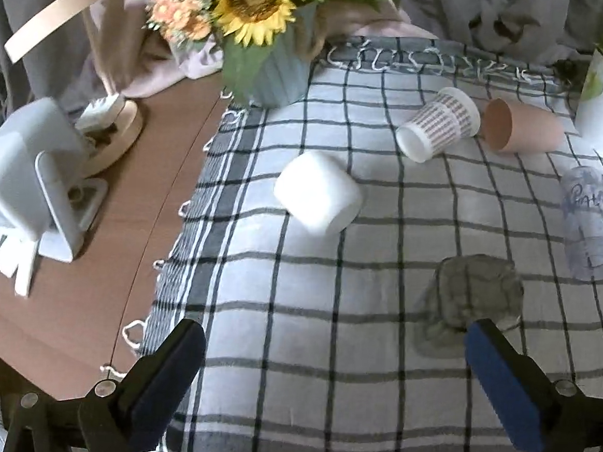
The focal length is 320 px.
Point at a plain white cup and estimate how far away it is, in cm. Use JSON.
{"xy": [318, 193], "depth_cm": 28.3}
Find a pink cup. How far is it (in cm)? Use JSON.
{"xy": [523, 126], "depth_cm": 33.2}
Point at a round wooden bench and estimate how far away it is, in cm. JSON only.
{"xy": [96, 284], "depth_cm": 30.8}
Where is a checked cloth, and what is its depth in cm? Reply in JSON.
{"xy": [318, 377], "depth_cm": 24.9}
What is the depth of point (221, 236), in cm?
32.9
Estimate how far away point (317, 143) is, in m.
0.40
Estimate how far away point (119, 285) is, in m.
0.31
